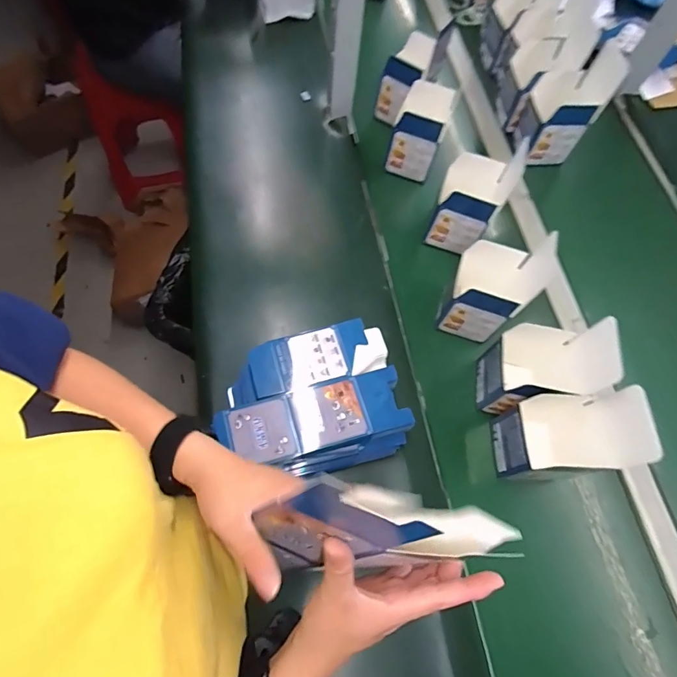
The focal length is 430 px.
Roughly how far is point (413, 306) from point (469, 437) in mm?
241

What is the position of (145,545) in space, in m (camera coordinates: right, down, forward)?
(-0.110, 0.118, 0.237)

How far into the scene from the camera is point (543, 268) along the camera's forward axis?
23.84 inches

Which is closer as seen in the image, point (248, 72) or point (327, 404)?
point (327, 404)

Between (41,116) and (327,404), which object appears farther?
(41,116)

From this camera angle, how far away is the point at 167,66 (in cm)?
113.4

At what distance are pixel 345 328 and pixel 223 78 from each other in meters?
0.627

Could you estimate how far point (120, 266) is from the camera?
1374 millimetres

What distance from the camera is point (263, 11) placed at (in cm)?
93.5

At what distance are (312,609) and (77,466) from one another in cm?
19.0

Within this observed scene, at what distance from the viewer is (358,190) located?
773 mm

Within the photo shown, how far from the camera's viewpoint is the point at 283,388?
55.1 cm

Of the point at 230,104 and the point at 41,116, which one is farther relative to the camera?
the point at 41,116

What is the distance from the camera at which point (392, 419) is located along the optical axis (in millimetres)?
536

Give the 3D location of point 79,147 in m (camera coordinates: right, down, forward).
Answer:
(-0.989, -0.728, 1.600)

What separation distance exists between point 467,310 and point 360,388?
19.0 centimetres

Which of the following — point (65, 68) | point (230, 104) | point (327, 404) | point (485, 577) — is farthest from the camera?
point (65, 68)

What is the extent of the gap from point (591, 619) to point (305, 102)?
3.061ft

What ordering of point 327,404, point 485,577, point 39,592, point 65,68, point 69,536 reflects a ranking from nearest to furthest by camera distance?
1. point 39,592
2. point 69,536
3. point 485,577
4. point 327,404
5. point 65,68

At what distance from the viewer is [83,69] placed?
58.51 inches

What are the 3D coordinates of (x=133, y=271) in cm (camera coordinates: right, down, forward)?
(-64.7, -21.0, 132.6)

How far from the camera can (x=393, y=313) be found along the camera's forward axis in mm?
681

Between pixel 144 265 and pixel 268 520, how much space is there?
123.4cm
